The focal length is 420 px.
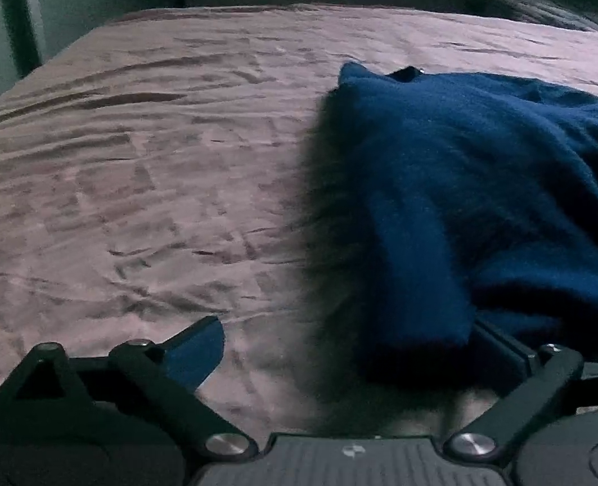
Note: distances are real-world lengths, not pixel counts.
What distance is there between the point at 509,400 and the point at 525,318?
92 mm

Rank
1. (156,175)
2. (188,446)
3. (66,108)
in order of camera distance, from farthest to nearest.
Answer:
(66,108) → (156,175) → (188,446)

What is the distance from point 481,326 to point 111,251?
18.9 cm

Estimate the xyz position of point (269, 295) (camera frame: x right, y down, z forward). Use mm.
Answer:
(-14, 24, 191)

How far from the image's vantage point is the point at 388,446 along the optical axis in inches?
2.44

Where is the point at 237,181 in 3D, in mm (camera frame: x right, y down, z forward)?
(-39, -38, 260)

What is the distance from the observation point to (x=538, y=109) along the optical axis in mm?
226

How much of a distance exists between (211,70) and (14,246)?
0.270 m

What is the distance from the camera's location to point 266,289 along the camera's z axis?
19.4cm

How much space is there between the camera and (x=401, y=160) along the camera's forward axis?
0.626 ft

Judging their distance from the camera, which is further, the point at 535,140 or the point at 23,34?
the point at 23,34

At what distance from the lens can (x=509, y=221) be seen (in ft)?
0.575

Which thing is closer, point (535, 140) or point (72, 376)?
point (72, 376)

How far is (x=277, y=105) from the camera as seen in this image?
334 millimetres

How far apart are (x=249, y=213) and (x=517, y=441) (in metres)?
0.193

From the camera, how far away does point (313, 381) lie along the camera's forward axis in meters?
0.157

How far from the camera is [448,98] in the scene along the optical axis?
0.220 metres

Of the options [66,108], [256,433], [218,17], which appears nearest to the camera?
[256,433]

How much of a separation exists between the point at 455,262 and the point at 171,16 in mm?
685

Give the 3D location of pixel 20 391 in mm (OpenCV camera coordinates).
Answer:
(-63, 33, 74)

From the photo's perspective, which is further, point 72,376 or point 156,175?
point 156,175

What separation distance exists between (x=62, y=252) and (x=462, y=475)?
233 millimetres

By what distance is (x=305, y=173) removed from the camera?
10.30 inches
